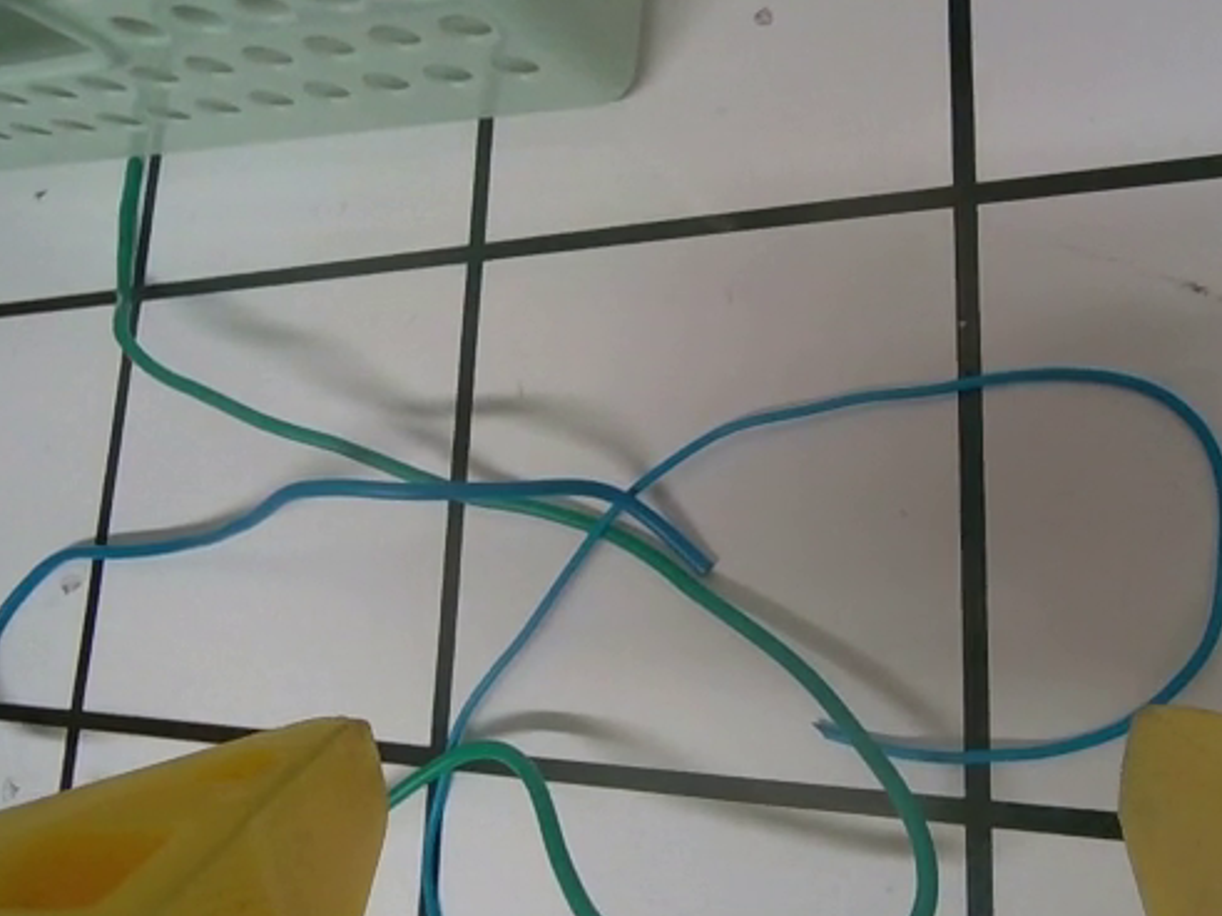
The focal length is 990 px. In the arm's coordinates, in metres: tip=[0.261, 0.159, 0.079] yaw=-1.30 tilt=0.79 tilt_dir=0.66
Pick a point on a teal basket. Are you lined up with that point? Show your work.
Teal basket: at (421, 16)
Going straight down, the gripper lands at: (909, 716)
Gap right in the picture: about -0.063 m
Gap up in the picture: about 0.113 m
Picture right, in the arm's axes = (cos(yaw), sin(yaw)) = (cos(-1.30), sin(-1.30)) = (0.267, -0.964)
Picture up, in the arm's axes = (-sin(yaw), cos(yaw)) = (0.964, 0.267)
Move = gap right * picture right + gap up * picture up = -0.063 * (0.267, -0.964) + 0.113 * (0.964, 0.267) = (0.092, 0.091) m
New position = tip + move = (0.261, 0.159) + (0.092, 0.091) = (0.353, 0.250) m
Distance to move = sqrt(0.092^2 + 0.091^2) = 0.129 m
Lined up (within 0.02 m)? 0.129 >= 0.02, so no
